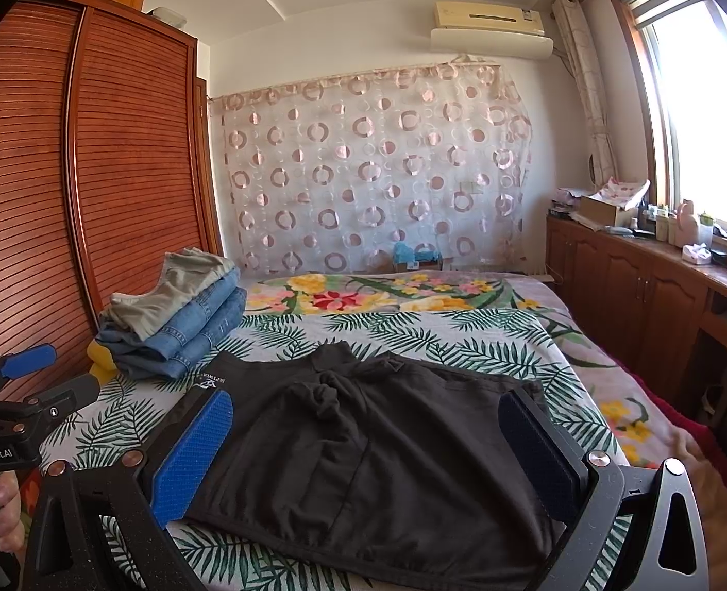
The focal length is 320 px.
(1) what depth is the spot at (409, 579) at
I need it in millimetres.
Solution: I'd say 112 millimetres.
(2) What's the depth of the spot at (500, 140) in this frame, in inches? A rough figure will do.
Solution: 74 inches.
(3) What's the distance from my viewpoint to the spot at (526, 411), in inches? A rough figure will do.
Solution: Depth: 4 inches.
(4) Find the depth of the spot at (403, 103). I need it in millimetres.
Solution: Its depth is about 1907 millimetres.
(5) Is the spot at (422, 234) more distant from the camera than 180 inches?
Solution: Nope
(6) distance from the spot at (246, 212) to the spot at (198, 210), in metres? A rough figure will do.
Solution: Estimated: 0.97 metres.
